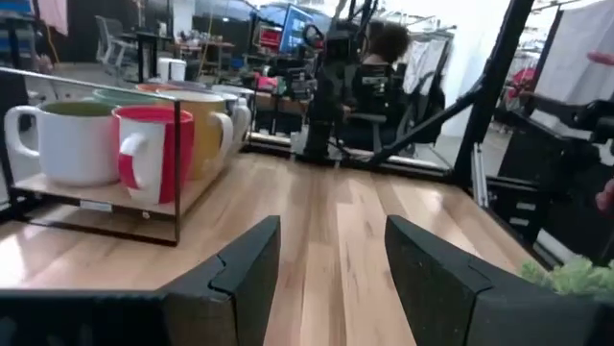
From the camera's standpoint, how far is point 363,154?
828 millimetres

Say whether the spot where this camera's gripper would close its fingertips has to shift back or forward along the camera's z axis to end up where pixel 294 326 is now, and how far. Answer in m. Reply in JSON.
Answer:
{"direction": "forward", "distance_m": 0.187}

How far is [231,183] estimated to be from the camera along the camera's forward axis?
581 mm

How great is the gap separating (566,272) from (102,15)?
630.8cm

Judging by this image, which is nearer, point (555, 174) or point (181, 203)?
point (181, 203)

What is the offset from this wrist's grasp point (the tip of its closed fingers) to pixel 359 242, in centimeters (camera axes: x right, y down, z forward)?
(6.3, 7.9, 34.5)

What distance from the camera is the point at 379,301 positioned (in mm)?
346

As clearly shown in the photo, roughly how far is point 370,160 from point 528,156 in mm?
2569

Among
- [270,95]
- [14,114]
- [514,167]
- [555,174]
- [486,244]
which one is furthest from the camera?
[514,167]

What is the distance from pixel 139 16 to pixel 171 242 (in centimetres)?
565.5

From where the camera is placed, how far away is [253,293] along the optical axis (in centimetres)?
6.9

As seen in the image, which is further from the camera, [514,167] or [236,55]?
[236,55]

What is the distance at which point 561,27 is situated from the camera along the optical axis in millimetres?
2485

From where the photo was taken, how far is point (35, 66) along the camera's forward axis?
405.5cm

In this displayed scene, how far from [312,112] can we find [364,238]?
0.356m

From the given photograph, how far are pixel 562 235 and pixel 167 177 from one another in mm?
3155

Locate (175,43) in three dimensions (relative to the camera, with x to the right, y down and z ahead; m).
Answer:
(-2.102, -2.063, 4.838)

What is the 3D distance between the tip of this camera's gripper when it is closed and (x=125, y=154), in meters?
0.277

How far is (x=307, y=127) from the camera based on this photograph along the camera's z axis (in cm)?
81.7

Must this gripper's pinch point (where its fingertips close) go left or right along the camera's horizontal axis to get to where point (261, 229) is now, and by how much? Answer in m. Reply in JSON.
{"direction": "left", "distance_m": 0.024}

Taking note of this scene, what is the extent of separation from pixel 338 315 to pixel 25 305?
31.6 cm

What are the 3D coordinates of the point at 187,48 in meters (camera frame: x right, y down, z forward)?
(-1.898, -1.979, 4.823)

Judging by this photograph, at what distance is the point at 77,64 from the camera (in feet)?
15.573

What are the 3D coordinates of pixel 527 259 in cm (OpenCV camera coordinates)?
(34.3, 13.1, 48.3)

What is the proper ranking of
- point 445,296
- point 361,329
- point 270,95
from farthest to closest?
point 270,95 > point 361,329 > point 445,296

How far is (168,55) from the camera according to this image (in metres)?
4.904

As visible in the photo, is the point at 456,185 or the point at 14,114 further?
the point at 456,185
